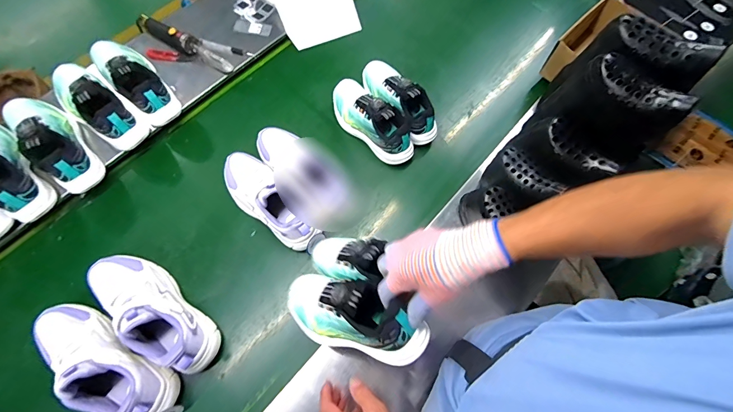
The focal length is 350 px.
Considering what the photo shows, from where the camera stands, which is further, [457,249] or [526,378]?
[457,249]

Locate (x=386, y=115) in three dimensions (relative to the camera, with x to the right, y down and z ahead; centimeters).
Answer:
(3.9, -17.8, 68.1)

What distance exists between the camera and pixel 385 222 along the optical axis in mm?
720

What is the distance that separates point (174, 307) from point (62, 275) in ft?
1.244

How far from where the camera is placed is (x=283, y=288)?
0.663m

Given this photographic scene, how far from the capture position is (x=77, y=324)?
1.893 feet

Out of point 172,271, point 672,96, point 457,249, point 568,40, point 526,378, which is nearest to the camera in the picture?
point 526,378

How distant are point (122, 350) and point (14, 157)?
41.5 centimetres

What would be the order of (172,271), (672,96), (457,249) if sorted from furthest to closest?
(172,271), (672,96), (457,249)

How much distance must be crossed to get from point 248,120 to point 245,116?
0.013m

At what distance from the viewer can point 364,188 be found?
0.726 metres

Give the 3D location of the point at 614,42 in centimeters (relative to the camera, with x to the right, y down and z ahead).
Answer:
(39.8, -26.3, 55.7)

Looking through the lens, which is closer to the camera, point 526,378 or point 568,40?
point 526,378

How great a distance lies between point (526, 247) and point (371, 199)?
1.325 ft

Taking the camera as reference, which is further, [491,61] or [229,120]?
[491,61]

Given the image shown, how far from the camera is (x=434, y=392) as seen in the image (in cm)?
51.8

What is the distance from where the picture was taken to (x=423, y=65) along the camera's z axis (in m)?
0.867

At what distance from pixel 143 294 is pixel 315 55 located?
651 mm

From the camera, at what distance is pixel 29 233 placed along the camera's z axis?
26.77 inches

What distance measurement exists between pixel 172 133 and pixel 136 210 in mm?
187

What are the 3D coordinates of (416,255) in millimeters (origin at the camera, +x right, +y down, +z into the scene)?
(59, 58, 405)

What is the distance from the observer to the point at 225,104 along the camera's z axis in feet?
2.668

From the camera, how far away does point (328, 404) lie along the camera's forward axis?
46.7cm
